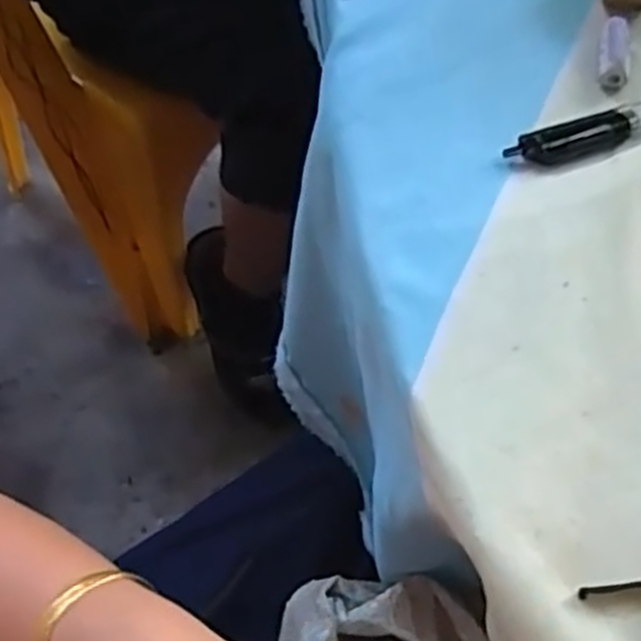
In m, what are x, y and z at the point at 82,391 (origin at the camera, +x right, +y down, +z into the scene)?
(-0.348, 0.116, 1.254)

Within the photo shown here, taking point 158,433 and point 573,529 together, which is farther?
point 158,433

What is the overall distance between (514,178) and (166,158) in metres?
0.766

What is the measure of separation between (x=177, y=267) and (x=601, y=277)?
2.940 ft

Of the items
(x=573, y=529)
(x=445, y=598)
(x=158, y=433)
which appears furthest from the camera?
(x=158, y=433)

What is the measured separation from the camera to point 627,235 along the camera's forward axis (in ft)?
1.127

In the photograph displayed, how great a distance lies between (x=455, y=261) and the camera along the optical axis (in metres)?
0.345

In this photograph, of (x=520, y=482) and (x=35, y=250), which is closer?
(x=520, y=482)

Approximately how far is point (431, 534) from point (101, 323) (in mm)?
933

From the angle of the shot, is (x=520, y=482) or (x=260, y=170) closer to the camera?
(x=520, y=482)

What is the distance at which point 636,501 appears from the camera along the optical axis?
28.7cm

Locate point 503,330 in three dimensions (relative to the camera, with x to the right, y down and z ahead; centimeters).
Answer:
(7.5, 0.5, 32.6)

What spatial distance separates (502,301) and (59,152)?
84.9cm

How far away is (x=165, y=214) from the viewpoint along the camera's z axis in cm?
113.1

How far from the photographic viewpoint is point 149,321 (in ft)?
4.116

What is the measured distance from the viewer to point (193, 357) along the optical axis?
128.0 cm

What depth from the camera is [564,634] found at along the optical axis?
26.3 cm

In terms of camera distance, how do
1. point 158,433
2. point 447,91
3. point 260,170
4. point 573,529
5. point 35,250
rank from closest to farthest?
point 573,529 → point 447,91 → point 260,170 → point 158,433 → point 35,250

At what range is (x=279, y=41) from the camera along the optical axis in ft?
2.270

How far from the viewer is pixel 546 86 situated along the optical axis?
15.27 inches

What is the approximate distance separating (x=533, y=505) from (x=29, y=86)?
0.801 m

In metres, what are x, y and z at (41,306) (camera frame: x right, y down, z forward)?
(-0.426, -0.008, 1.351)

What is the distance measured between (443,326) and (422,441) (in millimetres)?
48
